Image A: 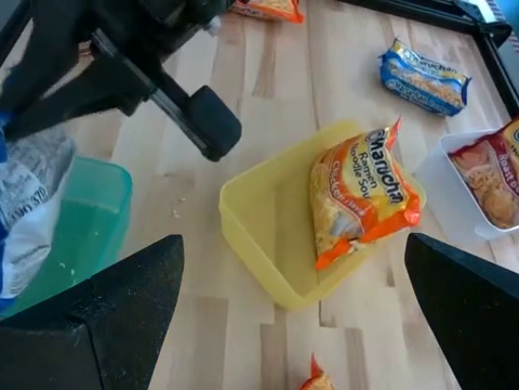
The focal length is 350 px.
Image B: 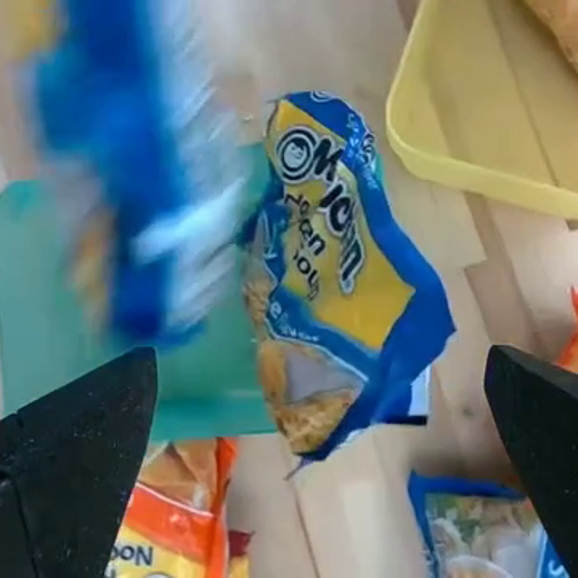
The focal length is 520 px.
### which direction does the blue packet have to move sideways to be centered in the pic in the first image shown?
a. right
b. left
a

